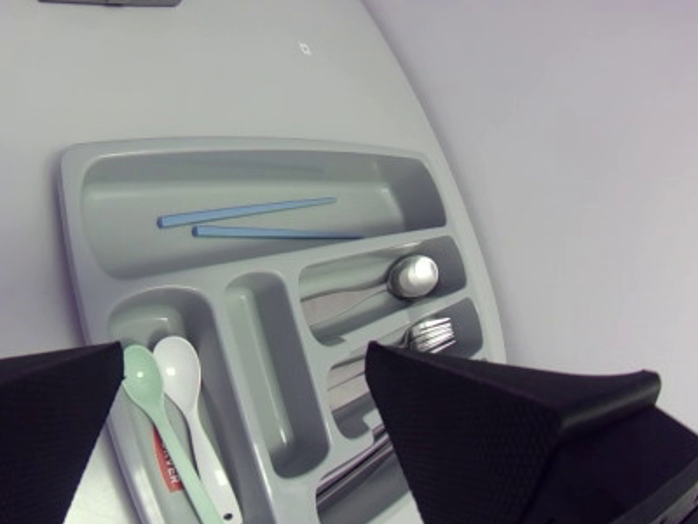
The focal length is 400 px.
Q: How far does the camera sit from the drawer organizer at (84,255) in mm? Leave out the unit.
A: 163
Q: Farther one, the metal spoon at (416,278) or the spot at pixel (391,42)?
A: spot at pixel (391,42)
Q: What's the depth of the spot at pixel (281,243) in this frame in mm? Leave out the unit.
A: 305
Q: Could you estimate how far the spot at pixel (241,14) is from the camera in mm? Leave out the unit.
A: 371
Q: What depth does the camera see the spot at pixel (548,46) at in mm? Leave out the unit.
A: 491
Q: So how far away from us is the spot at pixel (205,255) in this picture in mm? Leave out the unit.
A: 250
